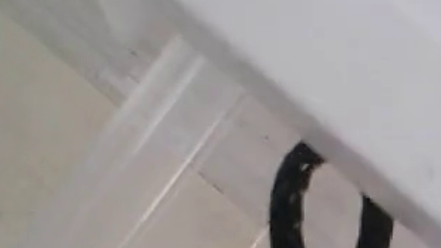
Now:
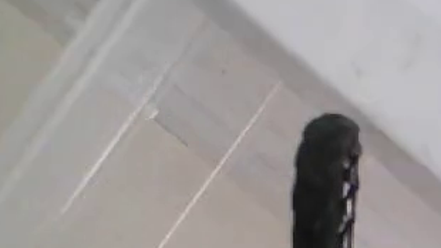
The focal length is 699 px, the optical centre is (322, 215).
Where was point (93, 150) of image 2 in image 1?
[137, 206]
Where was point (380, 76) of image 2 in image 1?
out of view
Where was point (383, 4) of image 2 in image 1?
out of view
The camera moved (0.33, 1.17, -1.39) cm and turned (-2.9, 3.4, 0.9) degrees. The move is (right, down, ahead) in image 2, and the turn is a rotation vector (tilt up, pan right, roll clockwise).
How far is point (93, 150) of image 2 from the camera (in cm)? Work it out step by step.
Match in image 1: (137, 206)
Lens distortion: small
Without the rotation = (137, 206) rotated by (2.9, -3.4, -0.9) degrees = (91, 173)
Parallax in y = 173 - 150 = 23 px
Pixels from centre = 173 - 215 = -42 px
Depth = (focal length × move down - pixels from centre × move ahead) / parallax = (699 × 1.17 - (-42) × (-1.39)) / 23 = (817.83 - 58.38) / 23 = 759.45 / 23 = 33.0 cm
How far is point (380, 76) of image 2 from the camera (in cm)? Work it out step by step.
Match in image 1: out of view, so can't triangulate
Depth by eye ≈ 11.3 cm
